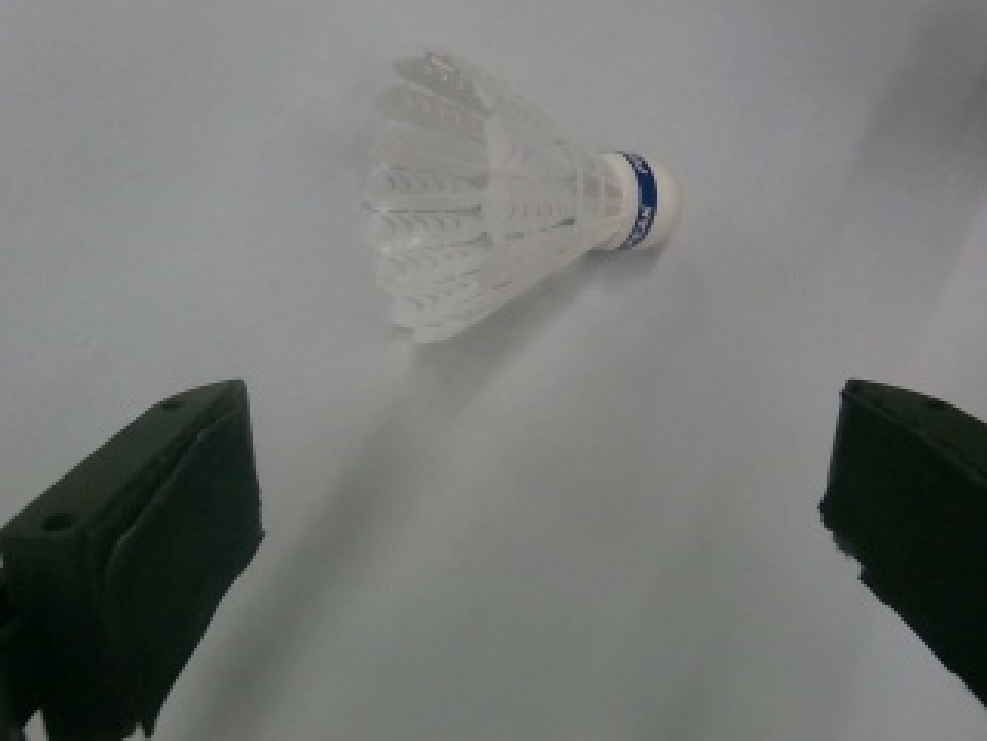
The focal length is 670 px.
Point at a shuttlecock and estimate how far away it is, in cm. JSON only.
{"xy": [495, 199], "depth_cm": 13.2}
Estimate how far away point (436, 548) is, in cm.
16.0
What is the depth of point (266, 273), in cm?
17.0
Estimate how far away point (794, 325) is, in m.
0.20
